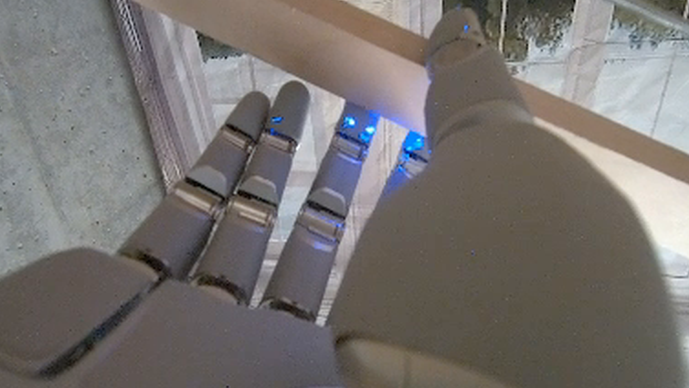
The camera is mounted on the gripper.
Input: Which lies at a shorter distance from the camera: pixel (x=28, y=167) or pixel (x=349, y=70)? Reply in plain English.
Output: That would be pixel (x=349, y=70).
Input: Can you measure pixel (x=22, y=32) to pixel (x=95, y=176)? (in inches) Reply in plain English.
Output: Just about 8.3 inches.
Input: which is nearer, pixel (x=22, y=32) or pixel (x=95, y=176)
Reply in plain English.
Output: Pixel (x=22, y=32) sits closer.
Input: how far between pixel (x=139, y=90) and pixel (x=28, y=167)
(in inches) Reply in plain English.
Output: Around 8.3 inches.
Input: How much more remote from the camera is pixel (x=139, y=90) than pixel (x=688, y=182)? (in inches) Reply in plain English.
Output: Pixel (x=139, y=90) is 21.3 inches farther back.
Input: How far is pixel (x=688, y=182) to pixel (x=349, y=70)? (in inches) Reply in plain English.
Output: 4.5 inches or so.
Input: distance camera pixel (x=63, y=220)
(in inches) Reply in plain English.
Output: Depth: 22.9 inches.
